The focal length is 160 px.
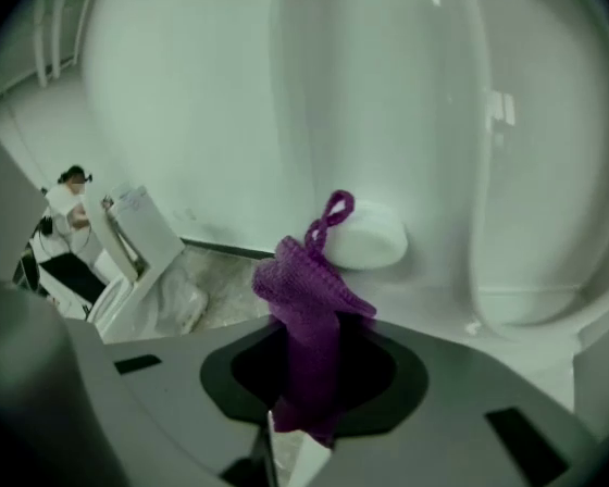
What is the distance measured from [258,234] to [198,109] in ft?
2.08

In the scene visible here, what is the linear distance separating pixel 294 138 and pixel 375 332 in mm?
517

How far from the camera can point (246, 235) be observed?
0.92 metres

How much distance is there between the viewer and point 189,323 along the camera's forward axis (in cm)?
78.2

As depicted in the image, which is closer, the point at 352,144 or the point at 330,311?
the point at 330,311

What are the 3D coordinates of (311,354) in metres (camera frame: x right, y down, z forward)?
(0.004, 0.067, 0.090)

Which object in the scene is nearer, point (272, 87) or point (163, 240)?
point (272, 87)

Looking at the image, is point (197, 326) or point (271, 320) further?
point (197, 326)

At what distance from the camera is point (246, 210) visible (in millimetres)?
765

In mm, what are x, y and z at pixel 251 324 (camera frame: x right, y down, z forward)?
(-30, 46, 87)

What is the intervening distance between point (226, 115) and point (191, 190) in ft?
1.86

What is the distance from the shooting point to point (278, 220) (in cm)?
72.1

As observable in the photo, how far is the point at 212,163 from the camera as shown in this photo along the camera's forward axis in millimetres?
636

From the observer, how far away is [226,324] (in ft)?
2.55

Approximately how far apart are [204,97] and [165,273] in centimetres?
83.6

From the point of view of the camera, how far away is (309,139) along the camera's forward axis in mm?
423

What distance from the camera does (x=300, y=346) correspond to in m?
0.09

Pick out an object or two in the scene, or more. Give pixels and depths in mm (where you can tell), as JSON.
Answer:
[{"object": "purple cloth", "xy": [308, 306], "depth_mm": 95}, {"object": "white bumper", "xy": [369, 240]}]
